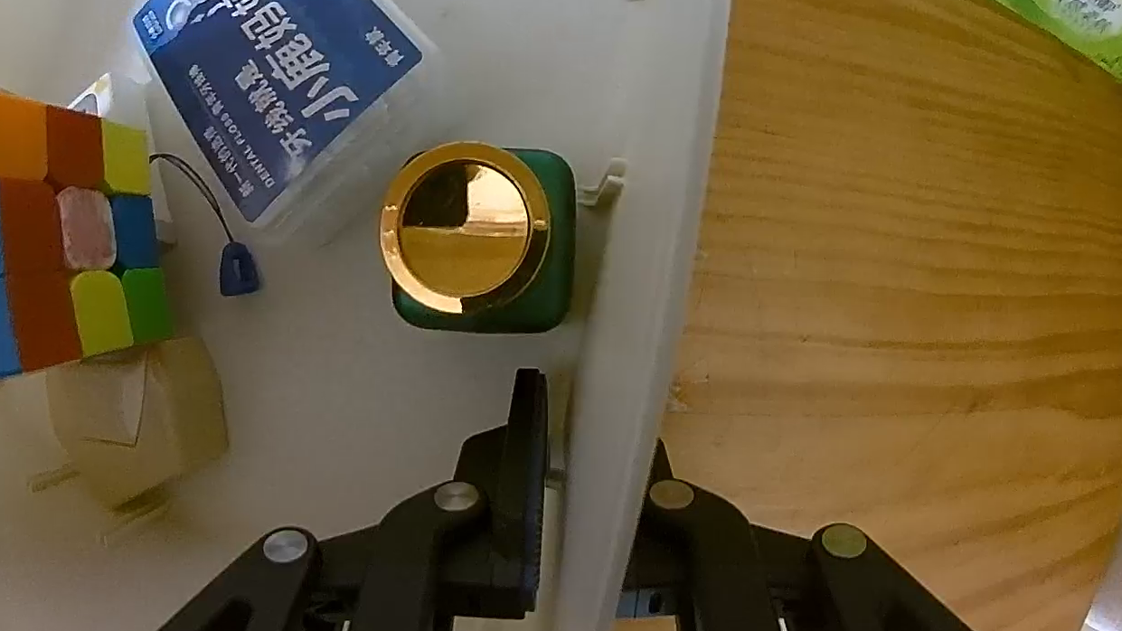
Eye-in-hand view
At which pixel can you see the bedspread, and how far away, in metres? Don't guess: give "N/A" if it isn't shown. N/A
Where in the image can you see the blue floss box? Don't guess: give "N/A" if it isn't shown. column 287, row 55
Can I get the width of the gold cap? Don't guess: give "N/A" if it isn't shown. 0.033 m.
